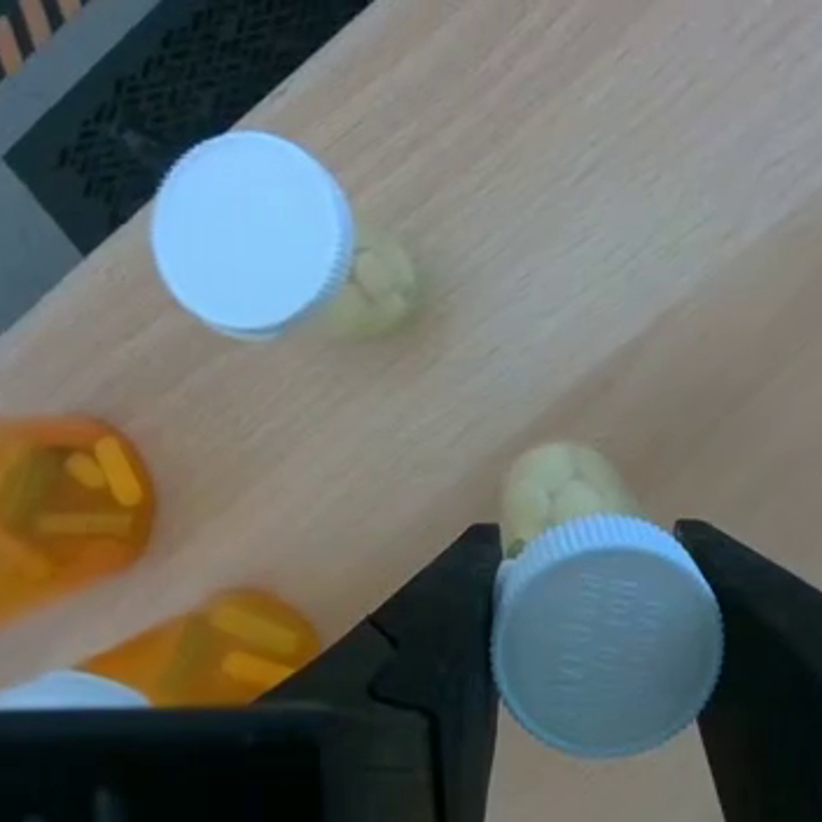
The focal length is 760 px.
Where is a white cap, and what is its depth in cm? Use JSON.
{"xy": [605, 636], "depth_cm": 8.1}
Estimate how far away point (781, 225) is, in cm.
15.4
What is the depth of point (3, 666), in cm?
17.4
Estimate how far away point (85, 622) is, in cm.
17.1
